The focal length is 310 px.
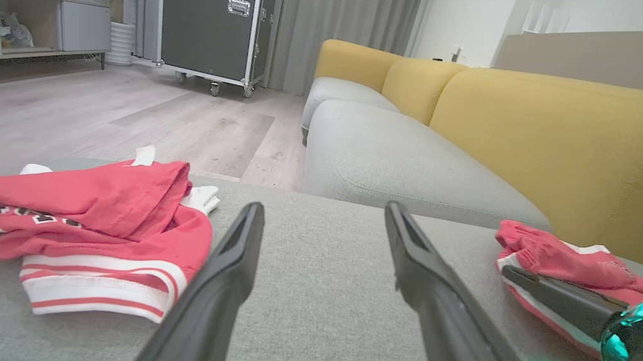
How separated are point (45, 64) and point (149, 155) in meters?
2.74

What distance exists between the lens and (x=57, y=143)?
119.9cm

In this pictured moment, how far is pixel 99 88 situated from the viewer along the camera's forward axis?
200.3 cm

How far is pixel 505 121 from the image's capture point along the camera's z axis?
3.461ft

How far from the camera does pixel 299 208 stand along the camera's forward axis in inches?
15.70

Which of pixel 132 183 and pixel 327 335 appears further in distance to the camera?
pixel 132 183

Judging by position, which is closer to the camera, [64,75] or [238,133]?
[238,133]

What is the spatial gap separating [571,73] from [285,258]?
4.871 ft

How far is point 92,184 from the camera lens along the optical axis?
0.871 ft

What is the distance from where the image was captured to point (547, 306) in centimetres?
25.5

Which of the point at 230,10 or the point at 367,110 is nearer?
the point at 367,110

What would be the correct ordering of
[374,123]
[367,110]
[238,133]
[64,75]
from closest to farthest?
[374,123] < [367,110] < [238,133] < [64,75]

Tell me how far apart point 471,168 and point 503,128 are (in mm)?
294

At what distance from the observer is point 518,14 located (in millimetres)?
1667

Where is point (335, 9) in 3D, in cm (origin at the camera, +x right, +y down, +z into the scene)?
(14.7, -183.1, 331.4)

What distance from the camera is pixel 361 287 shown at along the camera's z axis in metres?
0.28

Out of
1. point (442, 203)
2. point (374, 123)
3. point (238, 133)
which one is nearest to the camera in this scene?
point (442, 203)

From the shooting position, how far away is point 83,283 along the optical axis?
0.609 ft

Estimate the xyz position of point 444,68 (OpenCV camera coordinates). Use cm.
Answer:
(67.3, -61.3, 169.1)

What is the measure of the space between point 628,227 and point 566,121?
0.31 meters

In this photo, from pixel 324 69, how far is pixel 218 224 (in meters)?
2.66

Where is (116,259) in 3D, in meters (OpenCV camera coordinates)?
(-0.151, 0.059, 0.225)

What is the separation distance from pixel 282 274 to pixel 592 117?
34.79 inches
